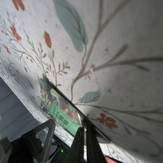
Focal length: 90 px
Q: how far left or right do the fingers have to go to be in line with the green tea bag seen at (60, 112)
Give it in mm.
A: 32 millimetres left.
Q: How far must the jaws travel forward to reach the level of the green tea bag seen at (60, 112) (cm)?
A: 1.9 centimetres.
